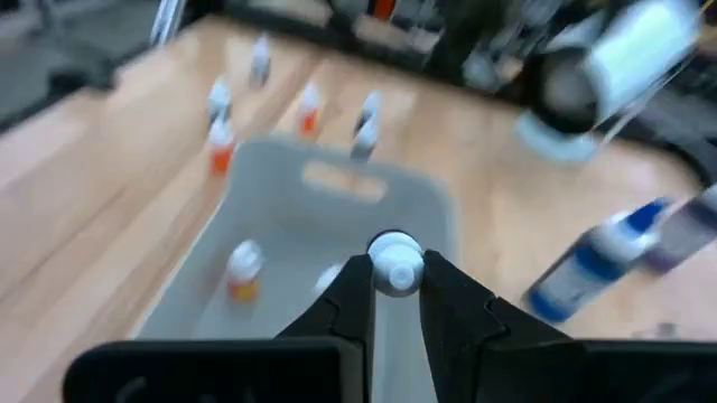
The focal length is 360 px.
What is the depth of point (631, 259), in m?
0.22
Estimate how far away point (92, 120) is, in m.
0.32
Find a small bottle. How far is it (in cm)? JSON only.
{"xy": [611, 246], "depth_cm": 22.0}
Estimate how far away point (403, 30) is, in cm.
58.4
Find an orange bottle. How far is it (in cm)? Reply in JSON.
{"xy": [220, 132], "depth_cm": 29.0}
